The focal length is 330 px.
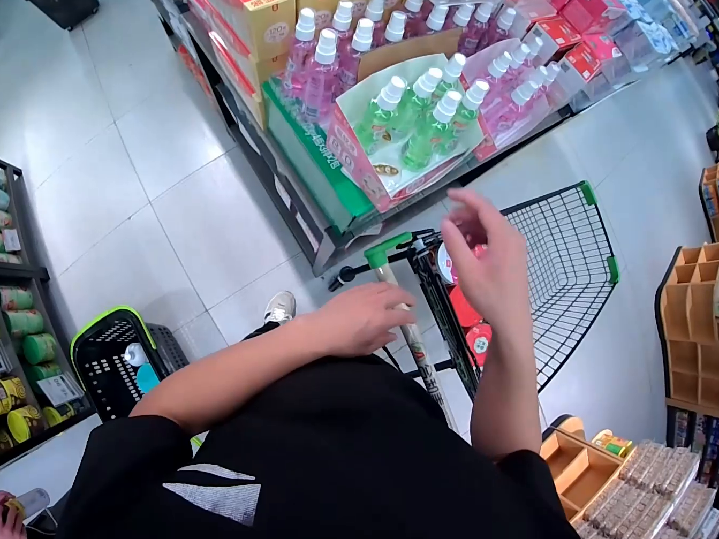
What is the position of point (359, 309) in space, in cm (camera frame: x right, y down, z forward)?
(0.1, 4.9, 40.1)

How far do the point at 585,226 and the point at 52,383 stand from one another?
7.054 ft

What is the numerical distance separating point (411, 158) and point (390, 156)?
0.030 meters

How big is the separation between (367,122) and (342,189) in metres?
0.101

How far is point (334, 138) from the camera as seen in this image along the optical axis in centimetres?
41.0

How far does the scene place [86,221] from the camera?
1.211m

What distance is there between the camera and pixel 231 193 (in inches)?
53.31

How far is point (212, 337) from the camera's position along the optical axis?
4.244ft

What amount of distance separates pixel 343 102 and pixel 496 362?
0.339m

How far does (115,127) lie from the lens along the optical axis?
1238 millimetres

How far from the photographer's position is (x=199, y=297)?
1.290 meters

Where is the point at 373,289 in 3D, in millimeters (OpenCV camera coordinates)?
(18, 26, 427)

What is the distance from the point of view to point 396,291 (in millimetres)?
441

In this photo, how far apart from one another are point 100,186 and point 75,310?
65.5cm

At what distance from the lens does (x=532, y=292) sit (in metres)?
1.083

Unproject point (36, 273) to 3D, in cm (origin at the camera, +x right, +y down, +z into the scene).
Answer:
(-156.7, 0.2, 103.1)

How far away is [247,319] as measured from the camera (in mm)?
1322

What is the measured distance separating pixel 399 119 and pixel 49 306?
168.4 cm
